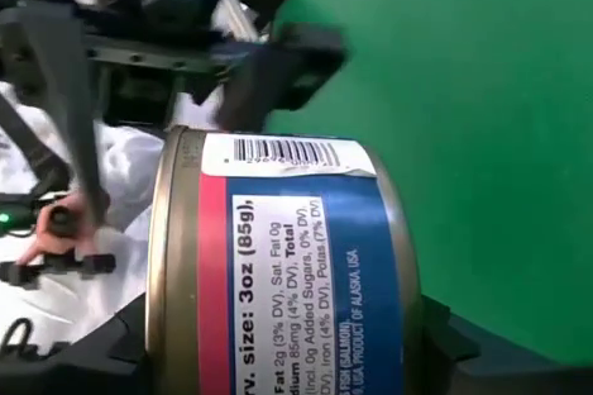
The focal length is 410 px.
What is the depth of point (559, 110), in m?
0.175
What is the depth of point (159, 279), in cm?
6.6
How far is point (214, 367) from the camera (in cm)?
6.3
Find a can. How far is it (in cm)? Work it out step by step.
Position in the image: (286, 333)
Edges: (148, 281), (417, 281)
Apparent size = 417 - 148 = 269 px
Real size ≈ 4.5 cm
Depth = focal length × real size / apparent size = 410 × 4.5 / 269 = 6.9 cm
